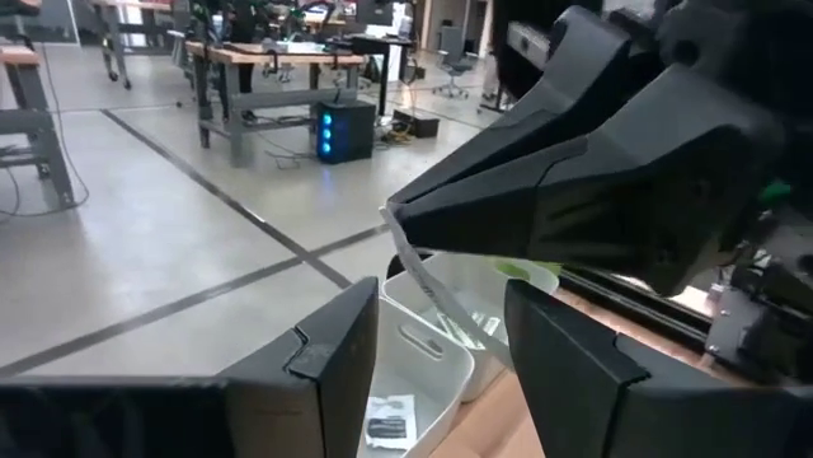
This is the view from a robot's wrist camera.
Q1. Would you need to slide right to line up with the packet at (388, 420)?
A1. No.

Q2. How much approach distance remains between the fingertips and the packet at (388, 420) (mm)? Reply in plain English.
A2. That'd be 205 mm.

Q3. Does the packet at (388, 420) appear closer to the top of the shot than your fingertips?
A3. No.

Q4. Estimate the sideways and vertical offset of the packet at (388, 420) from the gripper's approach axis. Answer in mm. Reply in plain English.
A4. It's 31 mm to the left and 241 mm down in the gripper's frame.

